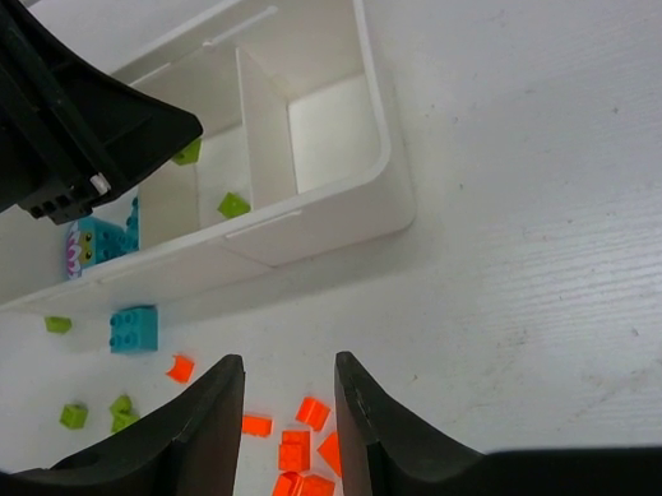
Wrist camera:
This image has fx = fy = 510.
> If a robot asked for the item further right, in the camera's view, chose wrongly, which did it take, the teal-blue brick at column 134, row 327 or the orange brick at column 324, row 448?
the teal-blue brick
> If the image were rotated a full 360 degrees, which side would the teal-blue brick at column 134, row 327 be on, left or right?
left
